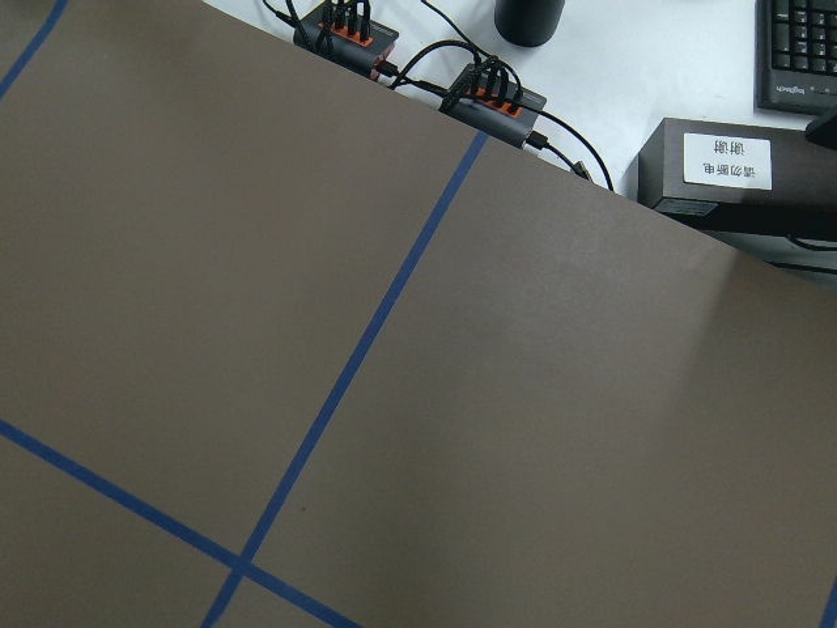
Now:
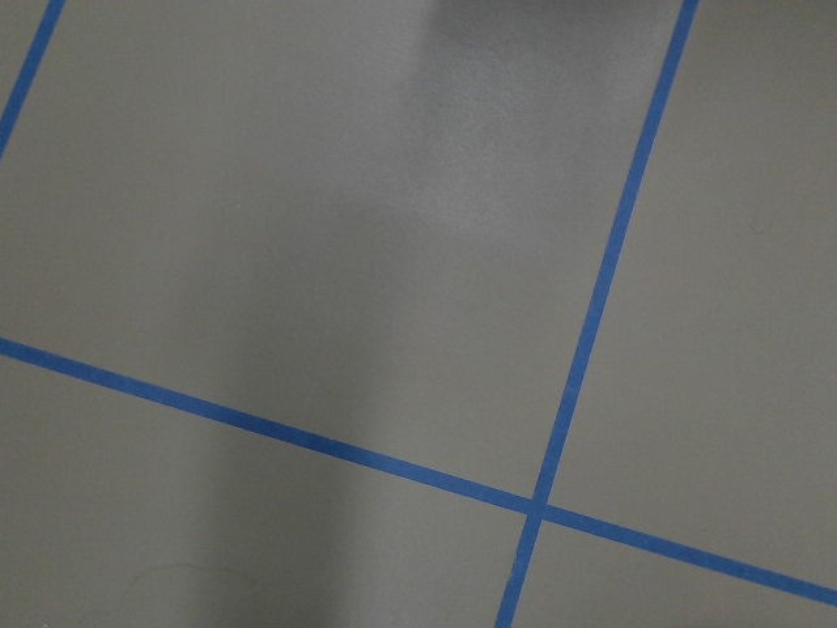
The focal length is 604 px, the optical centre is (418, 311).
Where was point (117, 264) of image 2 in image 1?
[405, 544]
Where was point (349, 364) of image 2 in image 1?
out of view
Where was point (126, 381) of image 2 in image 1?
out of view
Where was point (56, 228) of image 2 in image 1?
[361, 503]
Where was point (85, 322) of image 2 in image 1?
[372, 591]
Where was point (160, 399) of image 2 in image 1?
out of view
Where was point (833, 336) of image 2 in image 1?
out of view
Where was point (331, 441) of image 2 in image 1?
out of view
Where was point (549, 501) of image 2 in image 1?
out of view
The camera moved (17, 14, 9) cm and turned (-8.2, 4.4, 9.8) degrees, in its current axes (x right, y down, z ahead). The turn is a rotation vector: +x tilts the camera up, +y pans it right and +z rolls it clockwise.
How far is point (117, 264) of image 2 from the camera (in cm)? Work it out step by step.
Same point in image 1: (405, 544)
Lens distortion: small
Corrected for the turn = (405, 544) rotated by (8.2, -4.4, -9.8) degrees = (391, 453)
Parallax in x = 391 - 117 = 274 px
Pixels from centre = 391 - 418 = -27 px
Depth = (focal length * move right - pixels from centre * move ahead) / parallax = (604 * 17 - (-27) * 9) / 274 = (10268 - (-243)) / 274 = 10511 / 274 = 38.4 cm
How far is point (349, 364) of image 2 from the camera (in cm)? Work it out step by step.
Same point in image 1: out of view, so can't triangulate
Depth ≈ 38.4 cm
